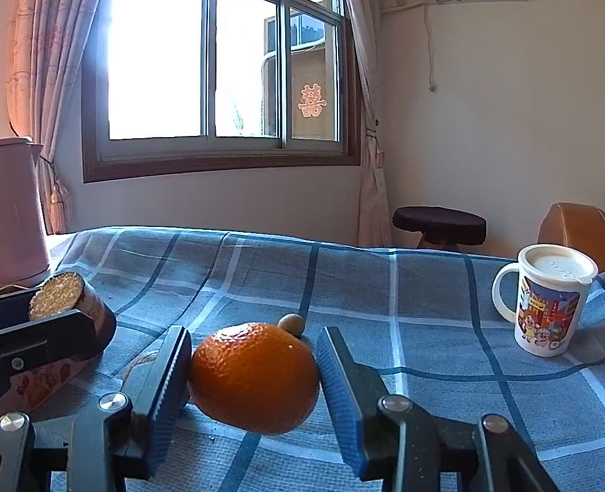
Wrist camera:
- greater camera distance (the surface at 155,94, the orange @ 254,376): surface at 155,94
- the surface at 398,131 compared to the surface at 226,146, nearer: surface at 226,146
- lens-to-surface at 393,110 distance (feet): 8.1
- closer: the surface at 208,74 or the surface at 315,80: surface at 208,74
